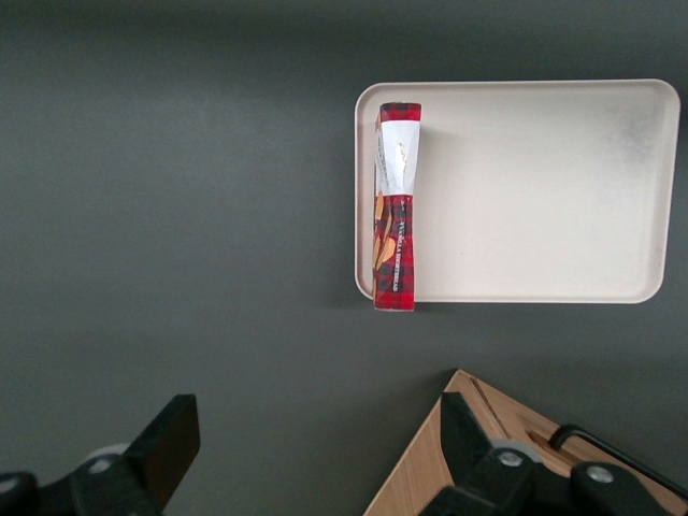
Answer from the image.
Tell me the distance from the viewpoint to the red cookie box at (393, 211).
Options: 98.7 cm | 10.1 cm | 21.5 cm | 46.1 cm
46.1 cm
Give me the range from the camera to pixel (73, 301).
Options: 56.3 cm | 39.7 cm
56.3 cm
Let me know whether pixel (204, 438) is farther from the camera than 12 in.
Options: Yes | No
Yes
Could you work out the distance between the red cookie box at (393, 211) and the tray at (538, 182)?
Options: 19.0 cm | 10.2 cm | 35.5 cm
19.0 cm
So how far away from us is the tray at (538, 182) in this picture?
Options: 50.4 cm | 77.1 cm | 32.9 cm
50.4 cm
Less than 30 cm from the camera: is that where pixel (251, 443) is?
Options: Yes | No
No
